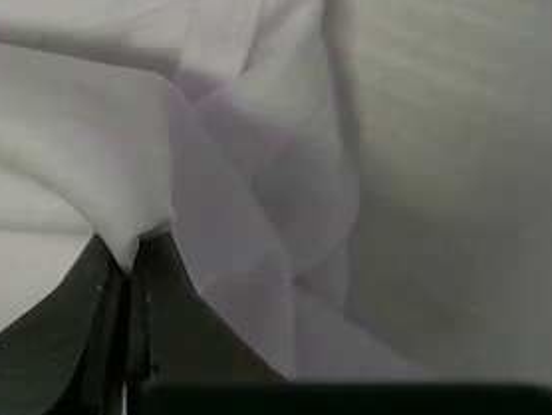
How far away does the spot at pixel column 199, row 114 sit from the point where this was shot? 189 millimeters
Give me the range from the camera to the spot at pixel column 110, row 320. 96 millimeters
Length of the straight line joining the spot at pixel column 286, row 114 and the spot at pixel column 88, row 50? 59 millimeters
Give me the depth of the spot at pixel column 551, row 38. 164 millimeters
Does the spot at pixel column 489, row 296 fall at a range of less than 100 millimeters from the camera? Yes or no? no
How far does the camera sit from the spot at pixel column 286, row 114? 185 millimeters
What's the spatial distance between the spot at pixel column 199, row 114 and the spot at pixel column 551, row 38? 79 millimeters
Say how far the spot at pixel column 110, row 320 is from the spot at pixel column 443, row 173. 106 millimeters
